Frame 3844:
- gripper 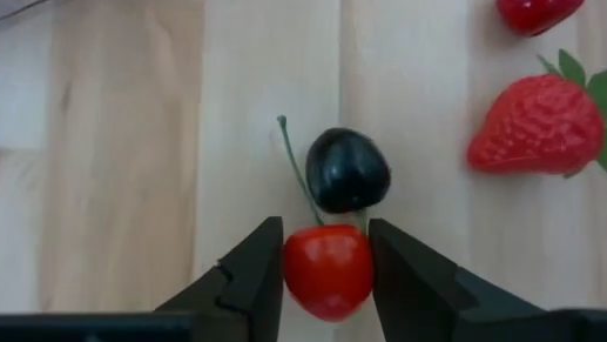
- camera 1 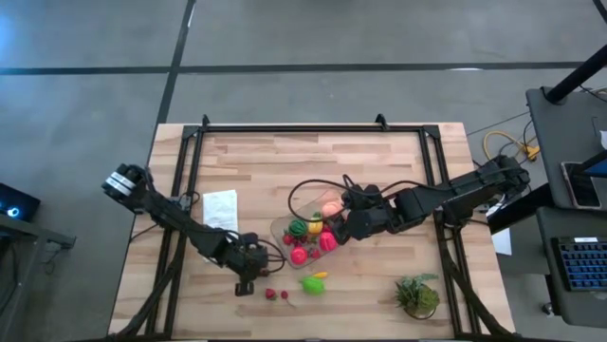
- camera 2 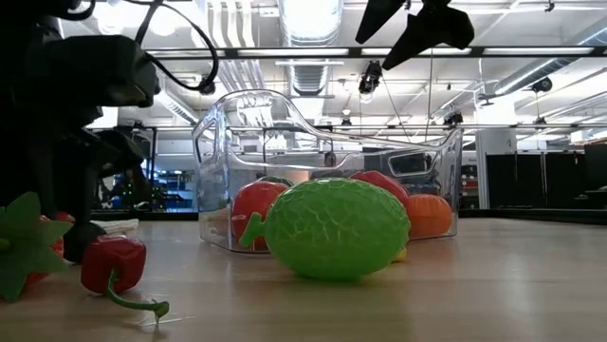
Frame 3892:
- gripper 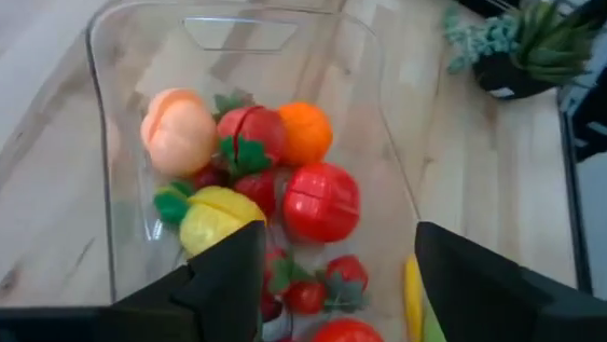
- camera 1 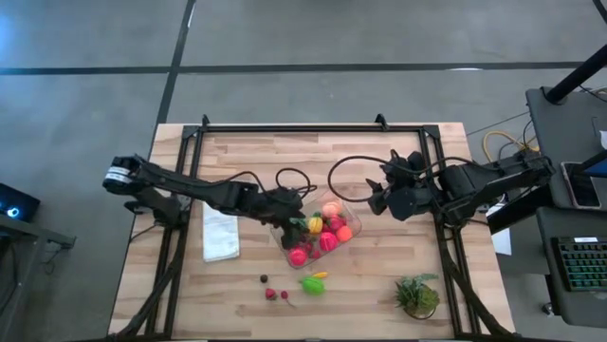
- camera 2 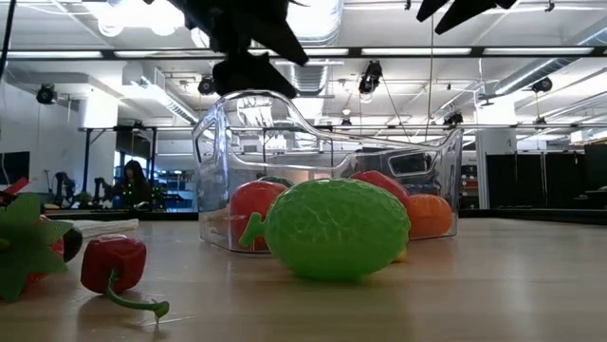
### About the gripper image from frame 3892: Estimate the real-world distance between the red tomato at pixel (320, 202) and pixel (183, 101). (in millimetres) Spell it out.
One hundred fourteen millimetres.

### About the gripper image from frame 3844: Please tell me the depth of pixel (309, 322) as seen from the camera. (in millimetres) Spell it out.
One hundred eighteen millimetres.

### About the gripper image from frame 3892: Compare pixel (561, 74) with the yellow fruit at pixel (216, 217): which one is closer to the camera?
The yellow fruit at pixel (216, 217).

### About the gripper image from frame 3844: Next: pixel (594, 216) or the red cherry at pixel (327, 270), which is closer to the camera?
The red cherry at pixel (327, 270).

